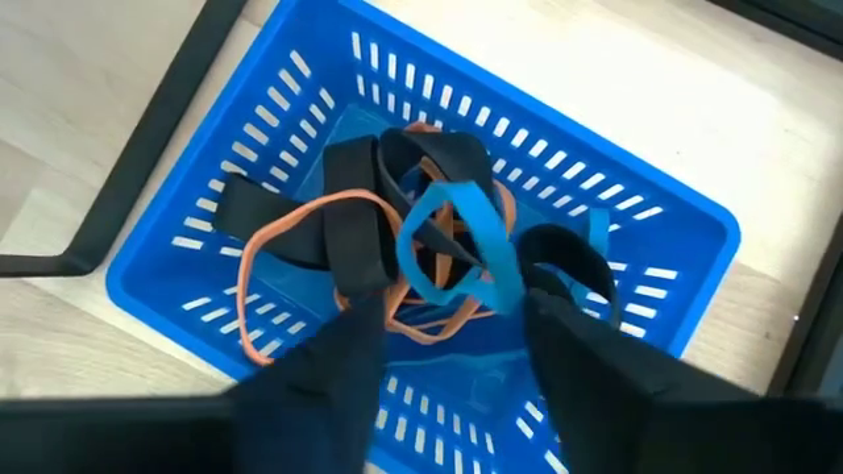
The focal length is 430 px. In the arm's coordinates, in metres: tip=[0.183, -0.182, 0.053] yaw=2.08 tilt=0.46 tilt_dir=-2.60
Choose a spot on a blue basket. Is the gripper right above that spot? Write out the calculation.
Blue basket: pixel (344, 77)
Where the gripper would land: (453, 301)
Error right in the picture: about -0.041 m
Error up in the picture: about 0.083 m
Picture right, in the arm's axes = (cos(yaw), sin(yaw)) = (cos(2.08), sin(2.08)) = (-0.487, 0.873)
Picture up, in the arm's axes = (-sin(yaw), cos(yaw)) = (-0.873, -0.487)
Move = error right * picture right + error up * picture up = -0.041 * (-0.487, 0.873) + 0.083 * (-0.873, -0.487) = (-0.052, -0.076) m
New position = tip + move = (0.183, -0.182) + (-0.052, -0.076) = (0.131, -0.258) m
Distance to move = sqrt((-0.052)^2 + (-0.076)^2) = 0.092 m
Lined up (within 0.02 m)? 0.092 >= 0.02, so no
